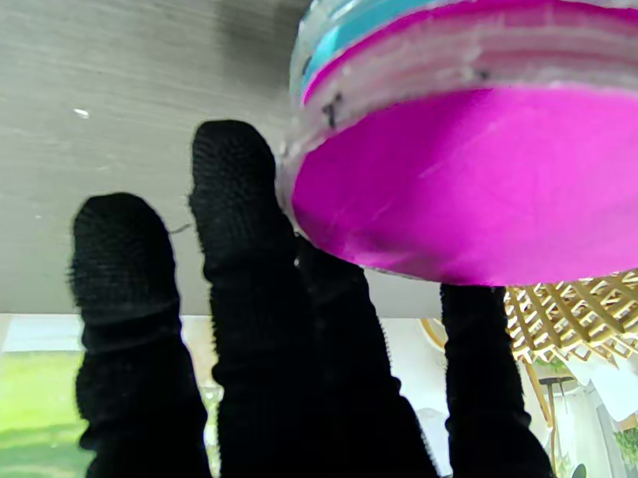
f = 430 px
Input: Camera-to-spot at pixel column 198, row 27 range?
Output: 11.2 centimeters, roughly.
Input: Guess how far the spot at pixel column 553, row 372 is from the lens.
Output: I'd estimate 76.5 centimeters.
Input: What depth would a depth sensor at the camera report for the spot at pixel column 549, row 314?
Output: Its depth is about 19.5 centimeters.
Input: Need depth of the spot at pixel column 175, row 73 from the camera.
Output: I'd estimate 12.9 centimeters.
